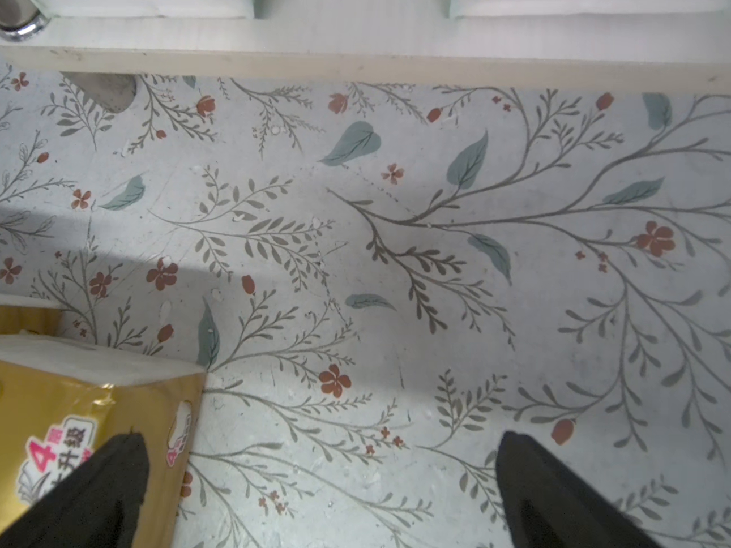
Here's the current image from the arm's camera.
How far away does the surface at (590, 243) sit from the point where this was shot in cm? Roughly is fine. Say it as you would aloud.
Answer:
Twenty centimetres.
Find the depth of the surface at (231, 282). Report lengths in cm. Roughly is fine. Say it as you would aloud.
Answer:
Twenty centimetres.
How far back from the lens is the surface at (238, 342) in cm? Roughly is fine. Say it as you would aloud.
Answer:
Nineteen centimetres.
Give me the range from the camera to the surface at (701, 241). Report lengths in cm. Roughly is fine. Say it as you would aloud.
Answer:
Twenty centimetres.
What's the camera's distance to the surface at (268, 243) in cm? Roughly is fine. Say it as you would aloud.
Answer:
Twenty centimetres.
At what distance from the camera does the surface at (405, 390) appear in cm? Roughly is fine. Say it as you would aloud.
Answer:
Nineteen centimetres.
